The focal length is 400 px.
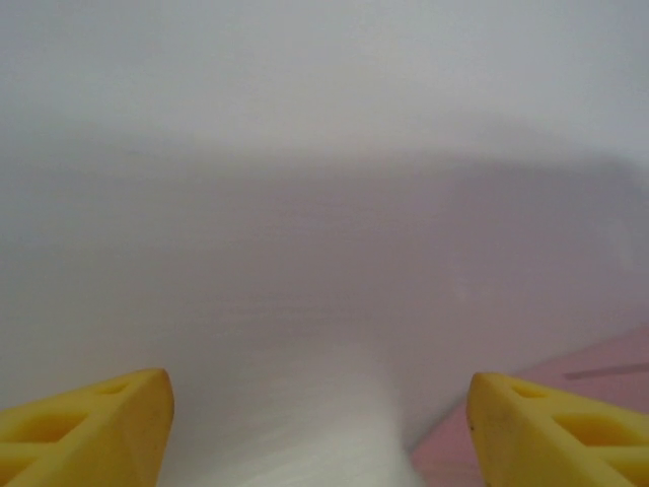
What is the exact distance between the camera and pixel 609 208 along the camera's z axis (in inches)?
10.07

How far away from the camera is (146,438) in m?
0.081

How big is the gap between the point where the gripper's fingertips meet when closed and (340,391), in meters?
0.042

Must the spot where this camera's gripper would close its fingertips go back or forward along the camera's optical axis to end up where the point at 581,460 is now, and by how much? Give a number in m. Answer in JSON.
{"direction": "back", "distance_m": 0.036}

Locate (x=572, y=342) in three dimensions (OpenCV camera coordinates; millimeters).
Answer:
(131, 52, 206)

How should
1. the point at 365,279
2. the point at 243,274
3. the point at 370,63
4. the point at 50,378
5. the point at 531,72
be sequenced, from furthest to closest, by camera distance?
the point at 531,72 > the point at 370,63 > the point at 365,279 > the point at 243,274 > the point at 50,378

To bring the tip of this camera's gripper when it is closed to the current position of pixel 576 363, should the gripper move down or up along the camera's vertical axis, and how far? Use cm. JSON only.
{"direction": "down", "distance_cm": 2.7}

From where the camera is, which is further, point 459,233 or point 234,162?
point 459,233

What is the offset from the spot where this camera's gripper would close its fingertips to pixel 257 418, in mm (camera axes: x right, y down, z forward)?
(-21, 17, 24)

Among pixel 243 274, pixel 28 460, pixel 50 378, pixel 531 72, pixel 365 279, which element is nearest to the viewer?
pixel 28 460

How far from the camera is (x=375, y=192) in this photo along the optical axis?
0.157 m

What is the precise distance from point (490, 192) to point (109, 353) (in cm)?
17.5

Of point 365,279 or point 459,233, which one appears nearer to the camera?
point 365,279

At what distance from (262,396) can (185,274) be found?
43 mm

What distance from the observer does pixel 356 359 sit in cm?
13.8

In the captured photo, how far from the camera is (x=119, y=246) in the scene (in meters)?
0.107

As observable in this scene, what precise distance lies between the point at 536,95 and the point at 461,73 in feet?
0.220

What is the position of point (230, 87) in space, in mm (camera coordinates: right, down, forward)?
(-30, -52, 133)

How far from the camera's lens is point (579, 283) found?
220 mm

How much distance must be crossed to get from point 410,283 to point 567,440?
0.316 ft

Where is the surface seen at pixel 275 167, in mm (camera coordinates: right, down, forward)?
(-16, -26, 136)

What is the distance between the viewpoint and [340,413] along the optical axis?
13.1 centimetres

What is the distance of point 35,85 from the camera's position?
104 millimetres

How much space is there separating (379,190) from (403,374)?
71 mm

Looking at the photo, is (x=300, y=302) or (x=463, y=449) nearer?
(x=300, y=302)

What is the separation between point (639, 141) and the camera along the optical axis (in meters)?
0.301

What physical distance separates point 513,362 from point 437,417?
0.053m
